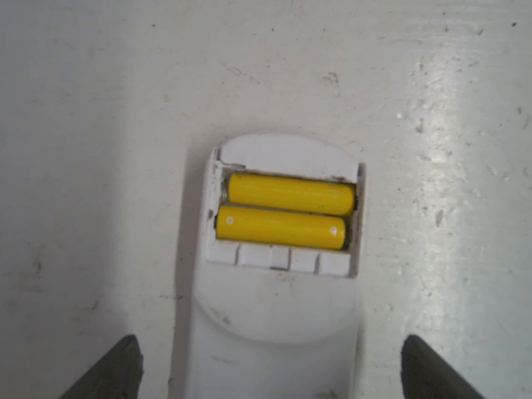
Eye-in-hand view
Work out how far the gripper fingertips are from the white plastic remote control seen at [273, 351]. 0.7cm
